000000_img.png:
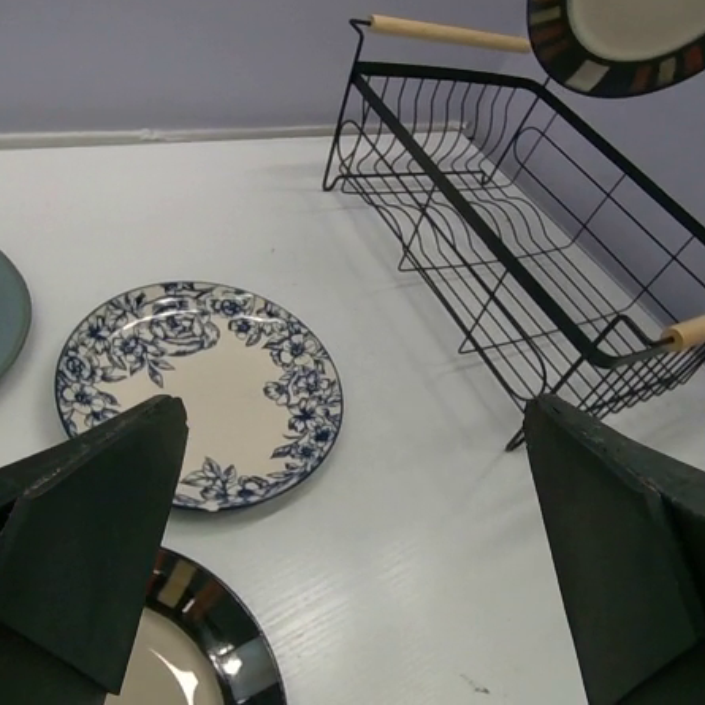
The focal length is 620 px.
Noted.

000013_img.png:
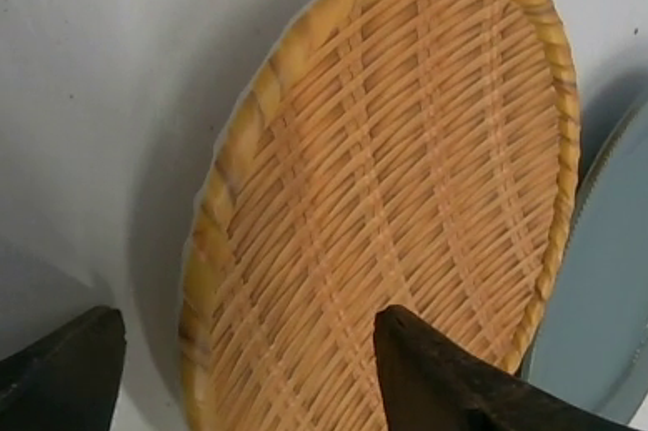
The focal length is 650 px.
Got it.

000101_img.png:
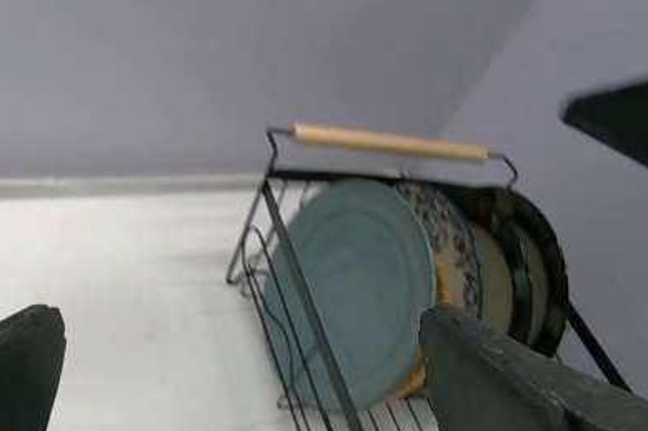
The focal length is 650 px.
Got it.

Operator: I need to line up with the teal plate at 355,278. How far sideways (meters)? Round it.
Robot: Right 0.08 m
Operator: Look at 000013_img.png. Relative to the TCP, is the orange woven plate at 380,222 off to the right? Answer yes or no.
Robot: Yes
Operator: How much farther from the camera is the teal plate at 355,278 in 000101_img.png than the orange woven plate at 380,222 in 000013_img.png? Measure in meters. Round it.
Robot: 0.39 m
